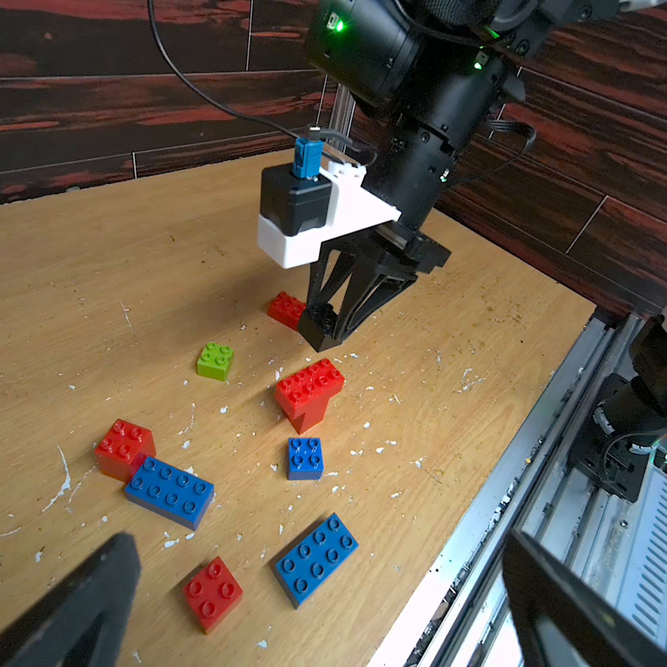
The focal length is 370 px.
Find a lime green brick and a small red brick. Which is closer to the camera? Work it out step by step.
Lime green brick: pixel (216, 359), depth ≈ 39.9 cm
Small red brick: pixel (213, 593), depth ≈ 26.6 cm
Compare the depths: 26.6 < 39.9
Closer to the camera: small red brick
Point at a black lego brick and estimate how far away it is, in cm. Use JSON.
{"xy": [319, 329], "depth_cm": 30.8}
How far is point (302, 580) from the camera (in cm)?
28.0
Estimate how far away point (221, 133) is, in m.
0.740
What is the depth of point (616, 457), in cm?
41.7
